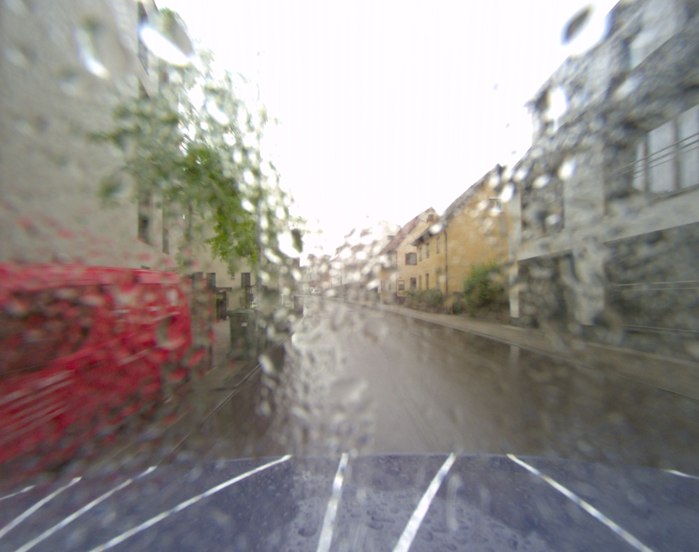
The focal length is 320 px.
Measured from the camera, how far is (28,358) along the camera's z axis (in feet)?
8.25

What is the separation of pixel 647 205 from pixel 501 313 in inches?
294

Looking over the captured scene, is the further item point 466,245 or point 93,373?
point 466,245

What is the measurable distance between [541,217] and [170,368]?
12792 mm

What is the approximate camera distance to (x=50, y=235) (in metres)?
6.78

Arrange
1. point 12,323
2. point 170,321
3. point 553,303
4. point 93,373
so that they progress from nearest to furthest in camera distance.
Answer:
point 12,323, point 93,373, point 170,321, point 553,303

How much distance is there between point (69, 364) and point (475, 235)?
2239cm

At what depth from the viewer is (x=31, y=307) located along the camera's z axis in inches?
92.5

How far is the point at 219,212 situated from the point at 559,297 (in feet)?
35.7

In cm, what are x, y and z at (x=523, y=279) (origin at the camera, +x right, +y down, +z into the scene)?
(665, 17, 1230)

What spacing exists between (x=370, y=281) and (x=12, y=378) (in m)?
49.5

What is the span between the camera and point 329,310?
26193 mm

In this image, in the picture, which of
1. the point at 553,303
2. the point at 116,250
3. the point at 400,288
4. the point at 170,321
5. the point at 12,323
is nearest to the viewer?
the point at 12,323

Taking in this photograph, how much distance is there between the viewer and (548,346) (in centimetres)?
898

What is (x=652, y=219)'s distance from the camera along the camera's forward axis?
7097mm

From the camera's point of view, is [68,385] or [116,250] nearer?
[68,385]

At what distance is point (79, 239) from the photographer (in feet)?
25.8

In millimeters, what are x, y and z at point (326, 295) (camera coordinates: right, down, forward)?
(-5251, 4578, 74130)

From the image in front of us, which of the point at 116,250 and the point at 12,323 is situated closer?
the point at 12,323

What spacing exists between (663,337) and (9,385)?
33.7 feet

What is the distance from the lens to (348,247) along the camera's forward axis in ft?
190

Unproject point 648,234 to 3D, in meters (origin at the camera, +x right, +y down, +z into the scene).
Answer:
(6.58, -0.90, 7.17)

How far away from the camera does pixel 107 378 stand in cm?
283
